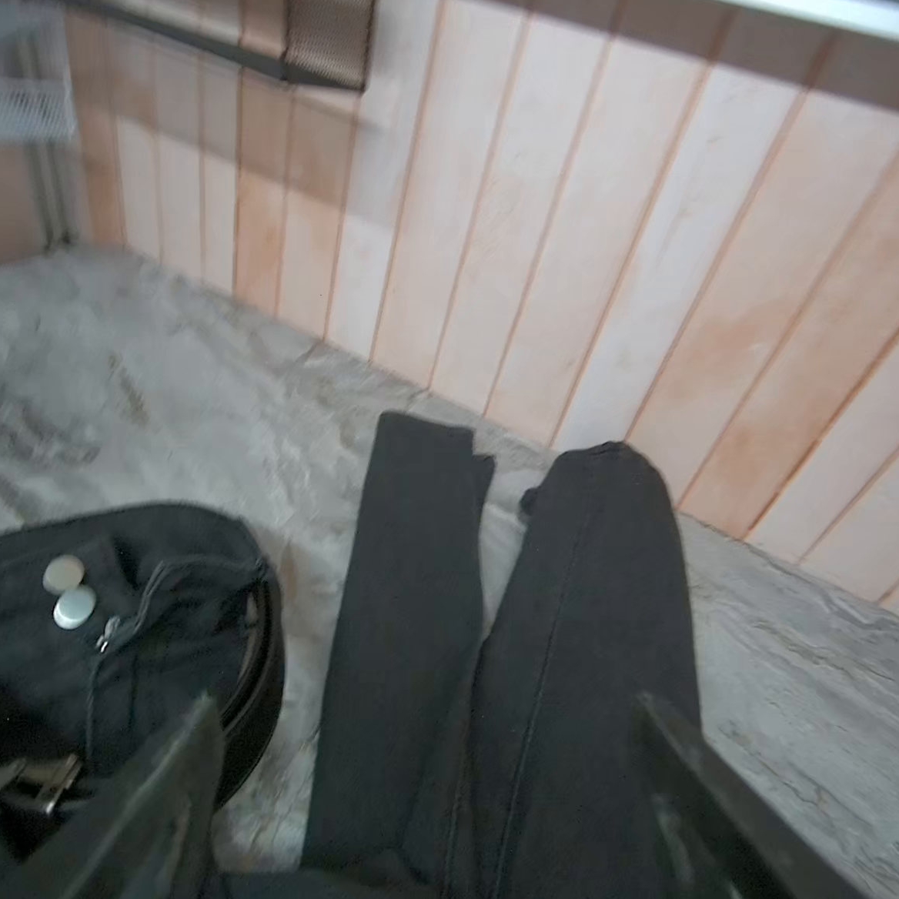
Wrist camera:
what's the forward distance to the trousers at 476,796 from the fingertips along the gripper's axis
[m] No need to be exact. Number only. 0.10
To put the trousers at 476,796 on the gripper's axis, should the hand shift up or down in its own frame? down
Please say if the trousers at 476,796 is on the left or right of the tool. right
